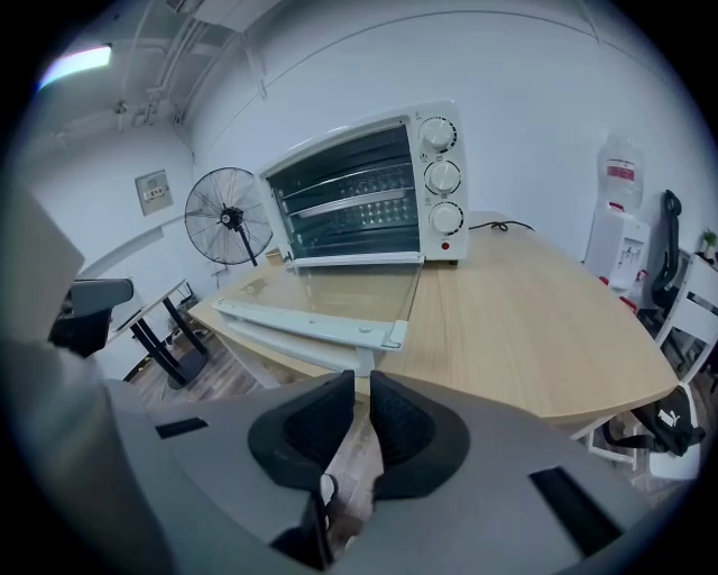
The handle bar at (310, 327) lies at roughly 14.8 cm from the camera.
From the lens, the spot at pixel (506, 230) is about 42.8 cm away.
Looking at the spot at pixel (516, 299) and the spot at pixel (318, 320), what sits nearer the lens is the spot at pixel (318, 320).
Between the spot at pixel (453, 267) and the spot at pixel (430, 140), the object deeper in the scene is the spot at pixel (453, 267).
